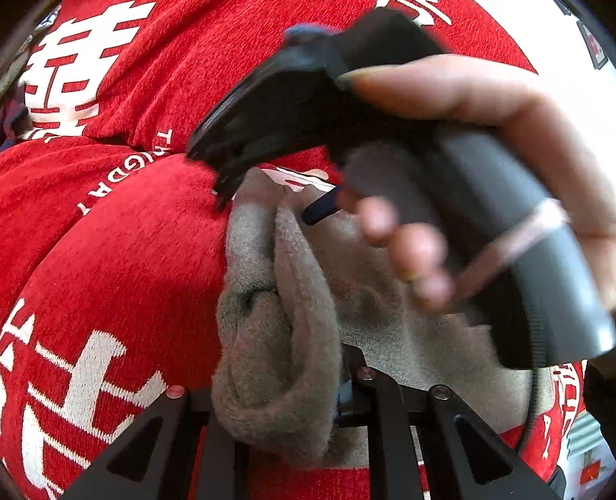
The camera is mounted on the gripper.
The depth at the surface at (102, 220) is 6.2 in.
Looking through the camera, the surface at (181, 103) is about 10.3 in away.
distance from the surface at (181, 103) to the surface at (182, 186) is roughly 6.0 in
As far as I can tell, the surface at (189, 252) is 6.2 in from the camera.
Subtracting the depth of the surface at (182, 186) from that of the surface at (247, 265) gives -4.1 in.
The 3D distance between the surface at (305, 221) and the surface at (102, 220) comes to 7.4 in.
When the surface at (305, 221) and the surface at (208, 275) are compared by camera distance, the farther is the surface at (305, 221).
